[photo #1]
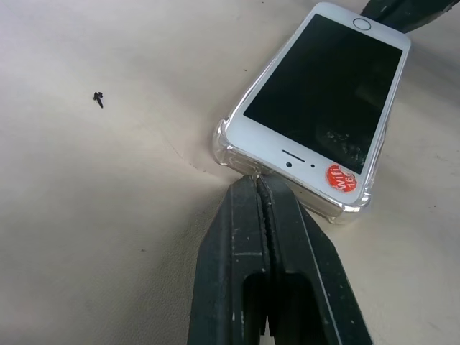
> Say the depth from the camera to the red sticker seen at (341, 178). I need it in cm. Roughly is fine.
Depth: 10 centimetres.
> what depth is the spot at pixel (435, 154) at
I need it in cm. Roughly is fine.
13 centimetres from the camera.
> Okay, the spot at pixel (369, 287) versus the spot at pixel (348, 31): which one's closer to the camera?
Closer: the spot at pixel (369, 287)
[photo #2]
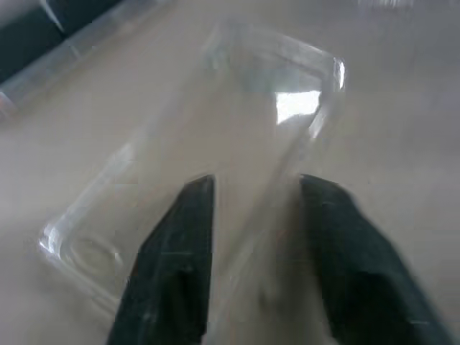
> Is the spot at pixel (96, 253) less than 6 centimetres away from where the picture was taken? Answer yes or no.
no
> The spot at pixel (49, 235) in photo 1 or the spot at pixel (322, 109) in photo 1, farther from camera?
The spot at pixel (322, 109) in photo 1 is the more distant one.
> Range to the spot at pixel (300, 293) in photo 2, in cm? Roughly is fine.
9 centimetres, roughly.
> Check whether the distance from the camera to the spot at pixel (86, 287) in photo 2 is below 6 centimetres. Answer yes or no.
no
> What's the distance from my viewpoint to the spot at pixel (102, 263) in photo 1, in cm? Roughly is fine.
The spot at pixel (102, 263) in photo 1 sits about 8 centimetres away.
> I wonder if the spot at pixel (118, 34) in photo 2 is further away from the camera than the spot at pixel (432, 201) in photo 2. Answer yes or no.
yes
